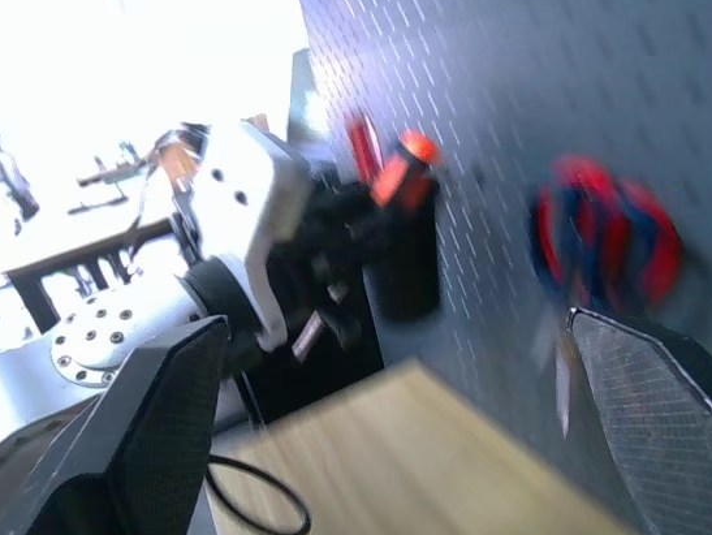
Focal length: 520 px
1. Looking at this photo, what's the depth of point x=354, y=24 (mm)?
507 millimetres
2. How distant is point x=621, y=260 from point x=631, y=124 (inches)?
2.9 inches
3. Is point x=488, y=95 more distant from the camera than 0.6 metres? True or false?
false
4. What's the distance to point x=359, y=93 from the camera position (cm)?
54.8 centimetres
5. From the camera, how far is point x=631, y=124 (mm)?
264 millimetres
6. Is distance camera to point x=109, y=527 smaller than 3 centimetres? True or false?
false
